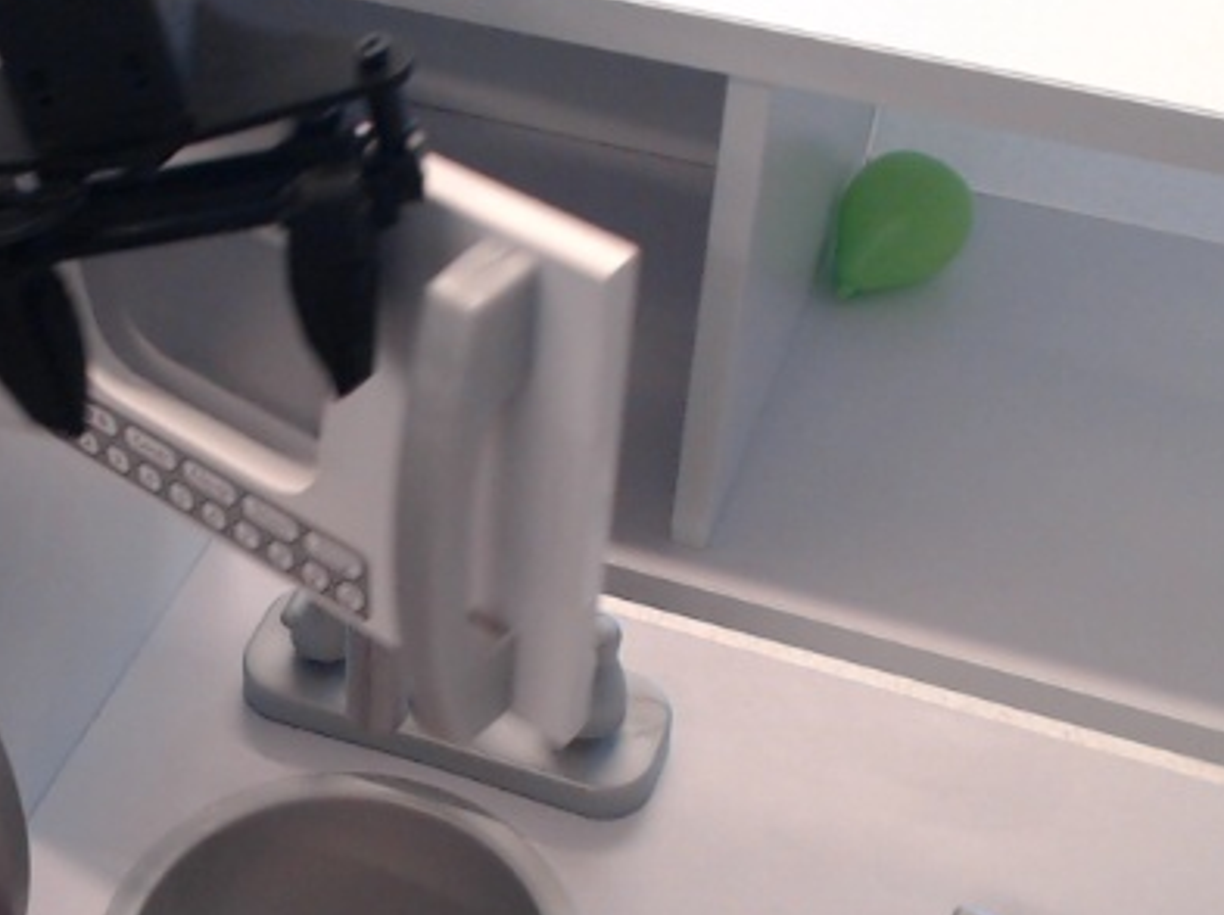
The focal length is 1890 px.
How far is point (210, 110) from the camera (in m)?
0.328
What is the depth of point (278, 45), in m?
0.336
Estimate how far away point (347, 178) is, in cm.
33.3
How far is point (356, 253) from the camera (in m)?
0.340
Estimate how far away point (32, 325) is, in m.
0.359
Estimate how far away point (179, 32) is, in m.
0.322
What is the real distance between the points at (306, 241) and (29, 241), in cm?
5.3
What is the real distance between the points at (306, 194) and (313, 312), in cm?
2.7
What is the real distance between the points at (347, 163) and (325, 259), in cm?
1.8
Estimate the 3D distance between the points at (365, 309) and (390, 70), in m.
0.046
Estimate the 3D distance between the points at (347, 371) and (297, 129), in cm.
4.7
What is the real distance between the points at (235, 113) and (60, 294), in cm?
7.1
